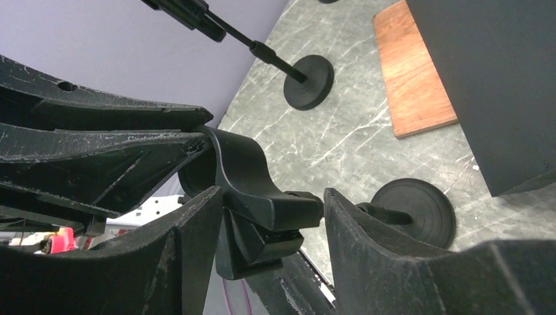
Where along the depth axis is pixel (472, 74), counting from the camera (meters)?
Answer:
It's 0.288 m away.
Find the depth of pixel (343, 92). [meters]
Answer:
I'd say 0.497 m.
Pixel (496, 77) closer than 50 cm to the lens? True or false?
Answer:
true
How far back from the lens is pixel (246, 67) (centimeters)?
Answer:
72.4 cm, roughly.
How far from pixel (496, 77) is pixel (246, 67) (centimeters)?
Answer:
Best guess: 57.3 cm.
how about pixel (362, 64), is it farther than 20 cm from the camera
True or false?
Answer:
true
